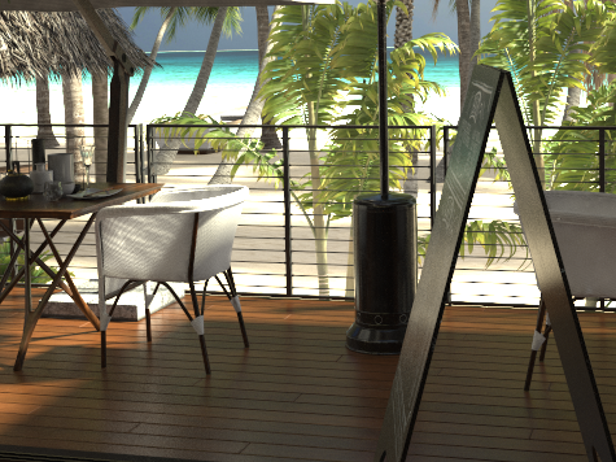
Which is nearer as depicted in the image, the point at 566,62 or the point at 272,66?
the point at 566,62

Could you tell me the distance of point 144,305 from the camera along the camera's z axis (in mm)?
6292

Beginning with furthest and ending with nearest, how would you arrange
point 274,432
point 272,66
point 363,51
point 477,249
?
point 477,249
point 272,66
point 363,51
point 274,432

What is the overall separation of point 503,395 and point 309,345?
1.18 m

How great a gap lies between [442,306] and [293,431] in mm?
1475

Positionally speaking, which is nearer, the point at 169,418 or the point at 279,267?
the point at 169,418

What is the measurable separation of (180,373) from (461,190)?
2.33 m

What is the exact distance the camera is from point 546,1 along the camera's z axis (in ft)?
39.1

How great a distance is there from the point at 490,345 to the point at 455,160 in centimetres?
205

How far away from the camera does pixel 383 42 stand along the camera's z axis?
5.35 meters

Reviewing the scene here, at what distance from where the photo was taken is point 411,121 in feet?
32.7

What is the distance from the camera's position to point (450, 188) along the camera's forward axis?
3.61 metres

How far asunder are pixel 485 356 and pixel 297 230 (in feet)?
51.8

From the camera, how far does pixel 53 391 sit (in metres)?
5.08

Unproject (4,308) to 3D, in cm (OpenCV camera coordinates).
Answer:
(-168, 42, 664)

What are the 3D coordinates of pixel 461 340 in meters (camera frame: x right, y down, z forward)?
(0.75, 0.53, 5.62)

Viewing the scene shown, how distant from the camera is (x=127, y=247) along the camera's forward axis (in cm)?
525

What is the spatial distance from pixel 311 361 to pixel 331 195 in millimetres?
5708

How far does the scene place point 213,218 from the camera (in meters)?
5.17

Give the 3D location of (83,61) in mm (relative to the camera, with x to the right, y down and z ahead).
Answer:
(-3535, -2682, 18346)

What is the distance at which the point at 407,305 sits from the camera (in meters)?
5.46

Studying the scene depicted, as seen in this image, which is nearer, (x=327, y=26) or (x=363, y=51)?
(x=363, y=51)

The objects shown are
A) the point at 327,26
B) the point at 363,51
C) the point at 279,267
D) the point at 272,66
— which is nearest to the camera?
the point at 363,51
